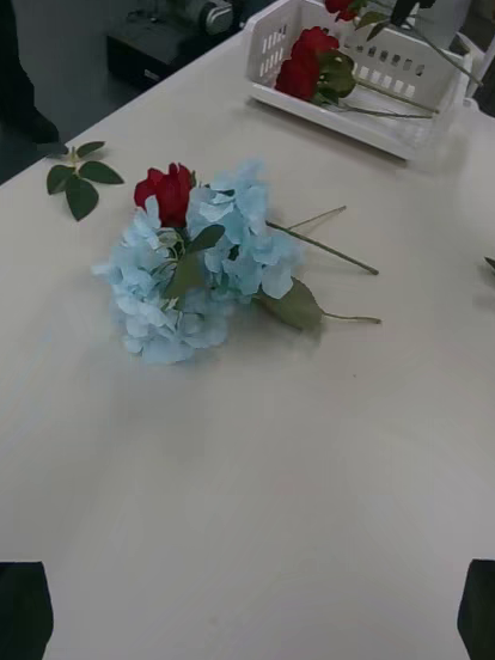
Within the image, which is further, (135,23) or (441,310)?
(135,23)

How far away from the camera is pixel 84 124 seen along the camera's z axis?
206.4cm

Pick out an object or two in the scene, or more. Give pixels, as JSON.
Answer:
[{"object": "slotted white plastic tray", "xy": [358, 80]}]

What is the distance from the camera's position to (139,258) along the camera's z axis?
1.424 feet

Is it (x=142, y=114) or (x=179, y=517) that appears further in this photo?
(x=142, y=114)

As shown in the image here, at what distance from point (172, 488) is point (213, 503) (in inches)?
1.43

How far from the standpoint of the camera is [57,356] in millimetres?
448

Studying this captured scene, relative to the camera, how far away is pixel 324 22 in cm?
91.8

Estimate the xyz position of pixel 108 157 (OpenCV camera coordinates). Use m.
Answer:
(-0.193, -0.240, 0.659)

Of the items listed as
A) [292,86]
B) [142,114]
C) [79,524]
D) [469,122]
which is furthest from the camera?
[469,122]

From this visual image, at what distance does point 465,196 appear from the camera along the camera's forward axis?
777 millimetres

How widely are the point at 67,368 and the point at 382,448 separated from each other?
1.012ft

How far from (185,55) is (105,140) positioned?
1.887 m

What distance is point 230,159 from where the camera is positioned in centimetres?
71.2

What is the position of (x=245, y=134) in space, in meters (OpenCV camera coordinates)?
(-0.003, -0.317, 0.766)

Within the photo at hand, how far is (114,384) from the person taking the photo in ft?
1.444

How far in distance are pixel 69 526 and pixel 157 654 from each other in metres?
0.112

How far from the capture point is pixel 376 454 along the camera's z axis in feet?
1.451
